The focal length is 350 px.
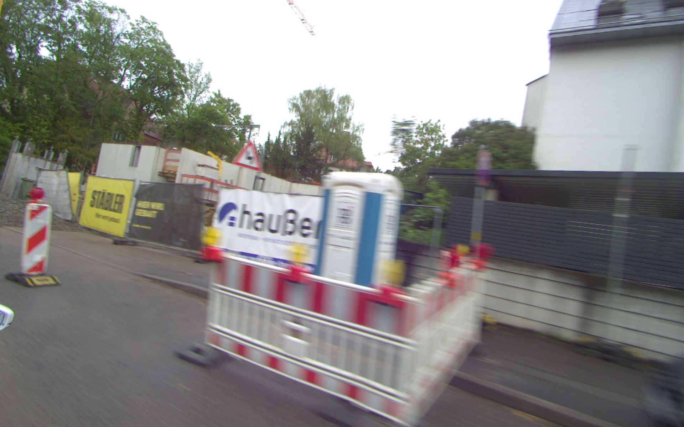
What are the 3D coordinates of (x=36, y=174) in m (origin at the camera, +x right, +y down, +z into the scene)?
(-16.08, -2.42, 18.40)

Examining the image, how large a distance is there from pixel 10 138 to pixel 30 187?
9092 mm

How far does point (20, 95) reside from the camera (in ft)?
78.0

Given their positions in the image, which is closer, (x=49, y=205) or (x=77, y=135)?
(x=49, y=205)

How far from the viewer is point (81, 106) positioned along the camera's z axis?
2828 centimetres

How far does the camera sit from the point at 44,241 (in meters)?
9.35

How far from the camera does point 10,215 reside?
36.7 feet

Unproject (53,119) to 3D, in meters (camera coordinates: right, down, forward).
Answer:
(-23.04, -7.93, 27.94)

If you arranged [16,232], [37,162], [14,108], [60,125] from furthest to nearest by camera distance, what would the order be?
[14,108], [60,125], [37,162], [16,232]

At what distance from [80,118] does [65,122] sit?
1673 millimetres

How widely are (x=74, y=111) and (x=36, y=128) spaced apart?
665 cm

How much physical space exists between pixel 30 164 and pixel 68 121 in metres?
11.1

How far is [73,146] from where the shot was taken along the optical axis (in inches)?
1101

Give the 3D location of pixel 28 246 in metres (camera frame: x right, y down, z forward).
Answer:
(-7.51, 0.53, 8.38)

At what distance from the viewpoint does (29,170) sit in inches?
713

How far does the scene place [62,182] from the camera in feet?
42.0

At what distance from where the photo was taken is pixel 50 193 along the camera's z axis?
13.7m

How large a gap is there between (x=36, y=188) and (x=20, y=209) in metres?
6.66

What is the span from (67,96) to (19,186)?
39.9ft

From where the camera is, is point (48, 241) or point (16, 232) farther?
point (16, 232)

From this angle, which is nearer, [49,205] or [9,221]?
[9,221]

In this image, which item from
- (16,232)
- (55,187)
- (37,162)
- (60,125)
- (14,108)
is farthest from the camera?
(14,108)

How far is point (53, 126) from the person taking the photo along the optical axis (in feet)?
92.3
